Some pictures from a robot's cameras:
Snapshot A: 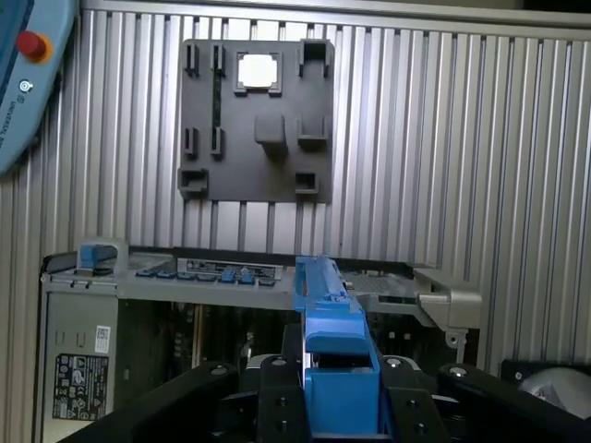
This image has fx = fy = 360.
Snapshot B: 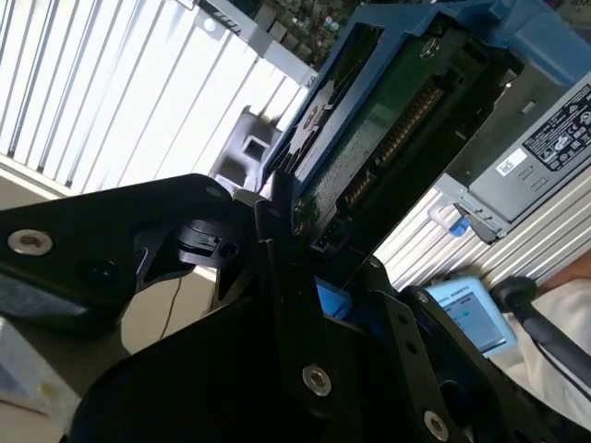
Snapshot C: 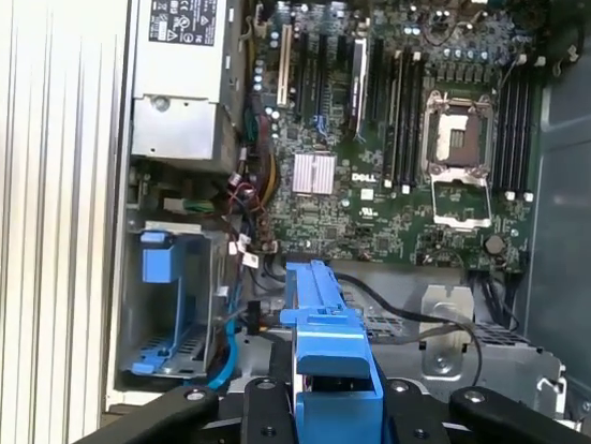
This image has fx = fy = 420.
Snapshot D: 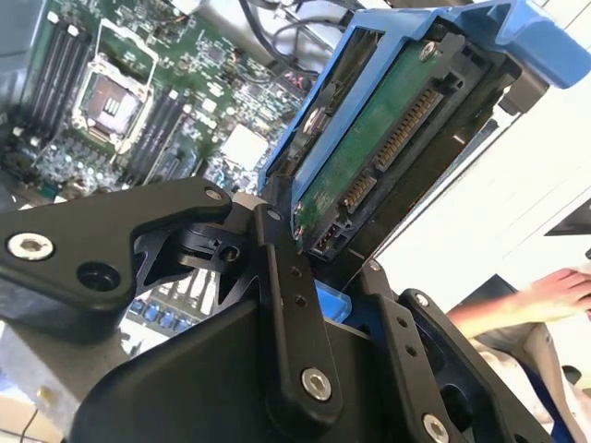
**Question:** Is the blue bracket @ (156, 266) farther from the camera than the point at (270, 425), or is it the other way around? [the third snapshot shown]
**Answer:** blue bracket @ (156, 266)

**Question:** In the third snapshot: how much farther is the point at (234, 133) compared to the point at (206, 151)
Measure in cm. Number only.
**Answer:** 10.0

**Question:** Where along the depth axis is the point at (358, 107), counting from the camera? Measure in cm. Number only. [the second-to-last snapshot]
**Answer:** 39.5

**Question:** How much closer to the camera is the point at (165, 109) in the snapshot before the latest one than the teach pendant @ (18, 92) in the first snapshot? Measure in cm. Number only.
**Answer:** 13.8

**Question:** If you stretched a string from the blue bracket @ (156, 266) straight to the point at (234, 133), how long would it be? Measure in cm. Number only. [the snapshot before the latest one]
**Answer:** 16.1

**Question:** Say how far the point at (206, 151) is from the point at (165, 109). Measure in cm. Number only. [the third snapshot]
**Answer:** 4.6

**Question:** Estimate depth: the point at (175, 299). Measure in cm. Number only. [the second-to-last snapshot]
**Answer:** 42.8

